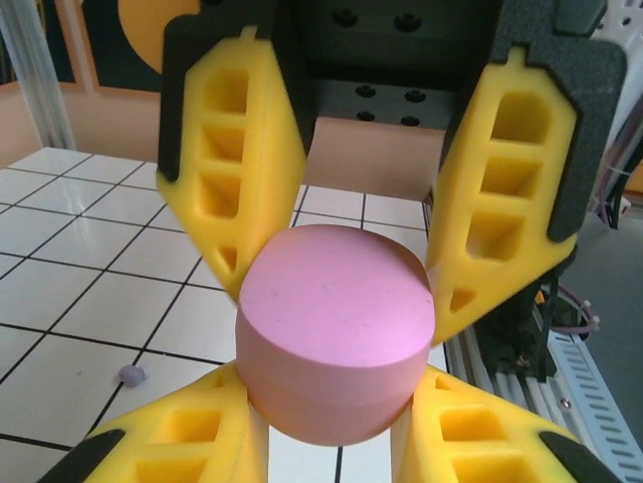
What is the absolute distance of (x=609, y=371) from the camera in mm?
416

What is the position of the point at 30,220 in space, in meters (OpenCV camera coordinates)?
(-0.395, -0.031, 0.538)

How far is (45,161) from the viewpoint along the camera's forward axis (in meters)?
0.685

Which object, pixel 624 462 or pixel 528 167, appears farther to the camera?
pixel 624 462

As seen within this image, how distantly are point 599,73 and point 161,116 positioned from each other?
3.66 inches

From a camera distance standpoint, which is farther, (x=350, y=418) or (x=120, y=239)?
(x=120, y=239)

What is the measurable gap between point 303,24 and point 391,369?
9.2 centimetres

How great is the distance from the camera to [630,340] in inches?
18.02

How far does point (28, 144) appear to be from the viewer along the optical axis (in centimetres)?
71.9

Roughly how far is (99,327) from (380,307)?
409mm

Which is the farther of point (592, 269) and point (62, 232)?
point (592, 269)

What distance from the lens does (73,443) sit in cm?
30.7

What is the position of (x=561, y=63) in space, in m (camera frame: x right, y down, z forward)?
(0.048, -0.035, 0.077)

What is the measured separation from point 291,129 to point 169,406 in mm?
77

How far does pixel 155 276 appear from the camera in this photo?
18.59 inches

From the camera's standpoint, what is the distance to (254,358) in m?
0.071

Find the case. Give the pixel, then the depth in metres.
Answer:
[337,313], 0.073 metres

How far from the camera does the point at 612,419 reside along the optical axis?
366 mm
